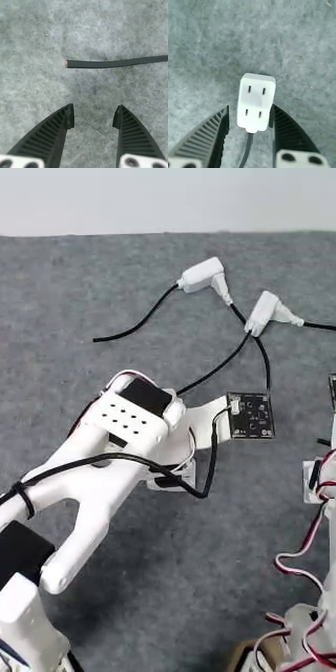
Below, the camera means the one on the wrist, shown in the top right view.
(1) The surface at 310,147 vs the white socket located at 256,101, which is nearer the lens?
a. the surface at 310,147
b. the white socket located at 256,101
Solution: a
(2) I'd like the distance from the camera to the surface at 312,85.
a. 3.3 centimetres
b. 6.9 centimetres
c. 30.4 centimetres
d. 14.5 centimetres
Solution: d
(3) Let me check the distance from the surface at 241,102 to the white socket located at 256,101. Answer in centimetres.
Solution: 1.3 centimetres
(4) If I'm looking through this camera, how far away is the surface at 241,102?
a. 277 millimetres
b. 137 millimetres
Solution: b
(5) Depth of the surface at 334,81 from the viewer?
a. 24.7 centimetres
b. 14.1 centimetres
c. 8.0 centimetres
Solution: b
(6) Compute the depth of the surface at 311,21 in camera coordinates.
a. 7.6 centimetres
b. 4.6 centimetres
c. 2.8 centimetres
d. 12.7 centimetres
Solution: d
